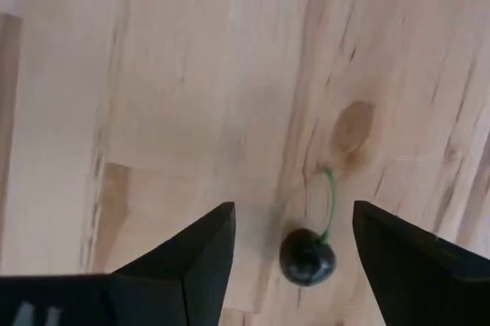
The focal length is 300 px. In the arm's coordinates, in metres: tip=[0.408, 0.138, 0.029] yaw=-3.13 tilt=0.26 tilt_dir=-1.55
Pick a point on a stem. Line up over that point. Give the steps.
Stem: at (328, 171)
Where the gripper would land: (293, 194)
Offset right in the picture ~ 0.017 m
Offset up in the picture ~ 0.012 m
Picture right, in the arm's axes = (cos(yaw), sin(yaw)) = (cos(-3.13), sin(-3.13)) = (-1.000, -0.012)
Picture up, in the arm's axes = (-sin(yaw), cos(yaw)) = (0.012, -1.000)
Move = offset right * picture right + offset up * picture up = 0.017 * (-1.000, -0.012) + 0.012 * (0.012, -1.000) = (-0.017, -0.012) m
Target = tip + move = (0.408, 0.138) + (-0.017, -0.012) = (0.391, 0.126) m
Length of the move = sqrt((-0.017)**2 + (-0.012)**2) = 0.021 m
Lined up before the move (within 0.02 m)? 0.021 >= 0.02, so no
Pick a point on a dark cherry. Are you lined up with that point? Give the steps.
Dark cherry: at (307, 256)
Where the gripper would land: (293, 194)
Offset right in the picture ~ 0.007 m
Offset up in the picture ~ -0.029 m
Picture right, in the arm's axes = (cos(yaw), sin(yaw)) = (cos(-3.13), sin(-3.13)) = (-1.000, -0.012)
Picture up, in the arm's axes = (-sin(yaw), cos(yaw)) = (0.012, -1.000)
Move = offset right * picture right + offset up * picture up = 0.007 * (-1.000, -0.012) + (-0.029) * (0.012, -1.000) = (-0.007, 0.029) m
Target = tip + move = (0.408, 0.138) + (-0.007, 0.029) = (0.401, 0.167) m
Length of the move = sqrt((-0.007)**2 + 0.029**2) = 0.030 m
Lined up (within 0.02 m)? 0.030 >= 0.02, so no
